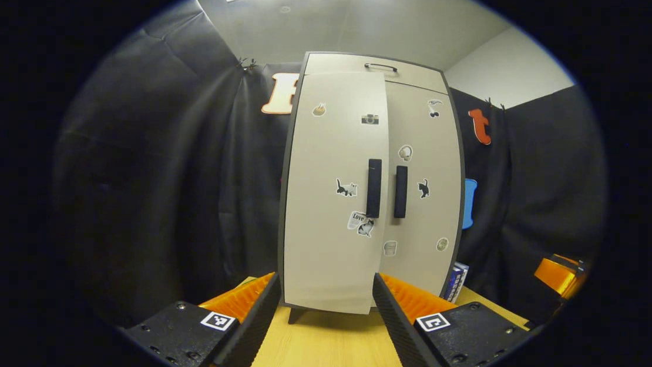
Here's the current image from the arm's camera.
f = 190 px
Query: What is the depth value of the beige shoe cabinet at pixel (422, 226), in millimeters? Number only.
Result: 456
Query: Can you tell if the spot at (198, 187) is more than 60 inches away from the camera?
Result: no
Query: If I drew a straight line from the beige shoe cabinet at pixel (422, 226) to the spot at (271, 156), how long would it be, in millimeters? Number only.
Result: 700
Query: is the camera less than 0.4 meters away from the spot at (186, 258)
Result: no
